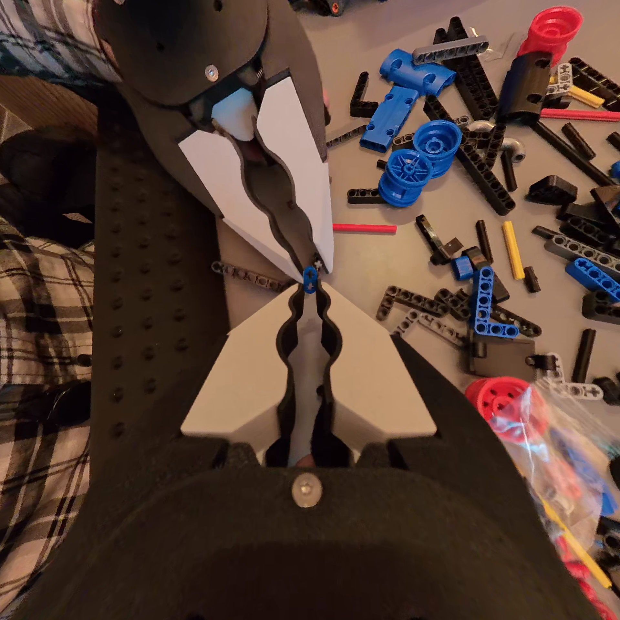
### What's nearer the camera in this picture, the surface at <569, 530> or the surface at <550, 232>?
surface at <569, 530>

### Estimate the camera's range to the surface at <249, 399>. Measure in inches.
2.8

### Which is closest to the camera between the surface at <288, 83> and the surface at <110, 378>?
surface at <288, 83>

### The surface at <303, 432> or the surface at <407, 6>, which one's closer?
surface at <303, 432>

